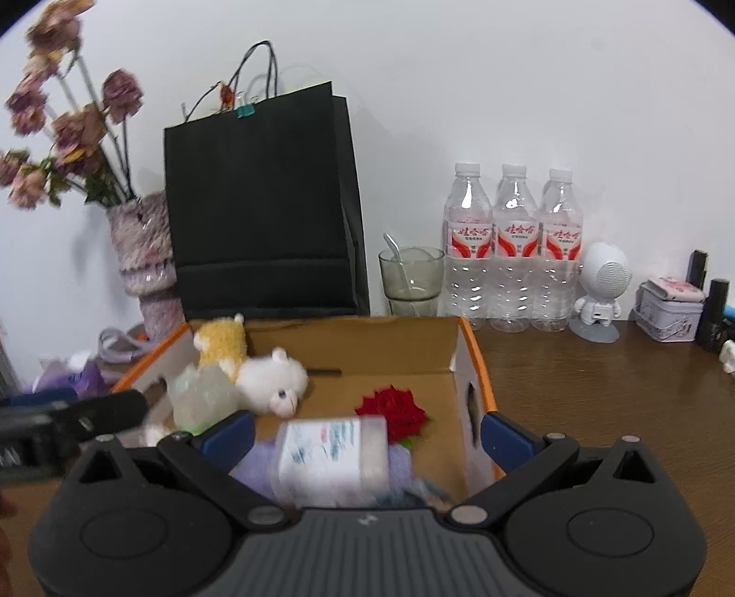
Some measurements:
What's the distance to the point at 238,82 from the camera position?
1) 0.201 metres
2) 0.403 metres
2
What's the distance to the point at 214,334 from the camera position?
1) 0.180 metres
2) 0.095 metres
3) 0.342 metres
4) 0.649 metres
3
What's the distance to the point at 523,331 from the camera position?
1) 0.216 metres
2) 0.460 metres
2
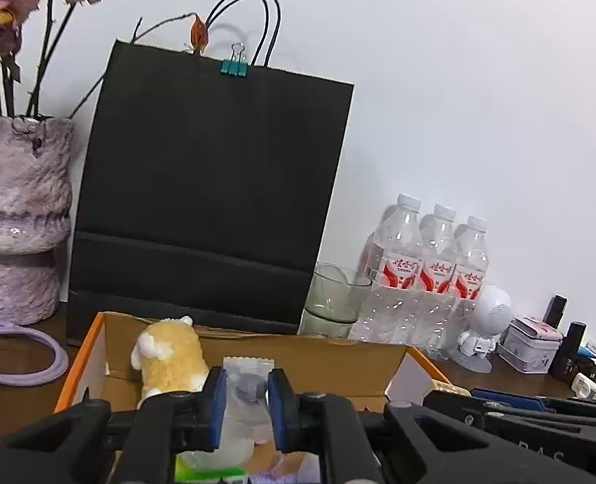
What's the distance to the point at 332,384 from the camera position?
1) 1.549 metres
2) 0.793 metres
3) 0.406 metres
3
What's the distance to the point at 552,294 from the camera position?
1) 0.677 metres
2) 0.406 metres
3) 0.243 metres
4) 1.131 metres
1
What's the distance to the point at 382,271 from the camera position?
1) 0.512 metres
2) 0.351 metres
1
